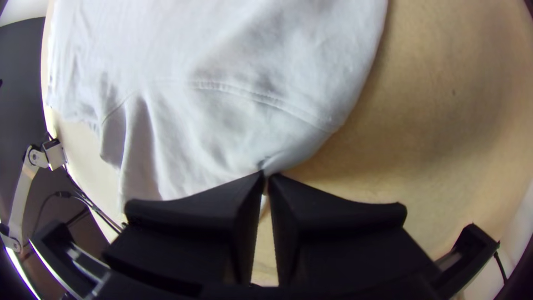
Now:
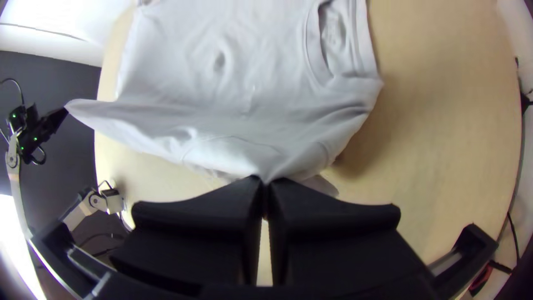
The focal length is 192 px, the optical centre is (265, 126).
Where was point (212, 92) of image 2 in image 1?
out of view
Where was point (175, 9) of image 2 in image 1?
out of view
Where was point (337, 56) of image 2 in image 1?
out of view
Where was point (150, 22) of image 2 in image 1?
out of view
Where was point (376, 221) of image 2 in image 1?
on the gripper
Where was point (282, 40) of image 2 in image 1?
out of view
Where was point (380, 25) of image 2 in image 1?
out of view
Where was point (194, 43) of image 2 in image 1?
out of view
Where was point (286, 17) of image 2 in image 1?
out of view
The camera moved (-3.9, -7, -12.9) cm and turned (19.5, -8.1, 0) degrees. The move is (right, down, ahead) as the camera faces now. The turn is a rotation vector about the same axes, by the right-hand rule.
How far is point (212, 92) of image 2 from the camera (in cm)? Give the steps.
Match in image 1: out of view, so can't triangulate
Depth by eye: about 28.6 cm
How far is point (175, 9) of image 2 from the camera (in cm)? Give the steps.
Match in image 1: out of view, so can't triangulate
Depth by eye: about 34.8 cm
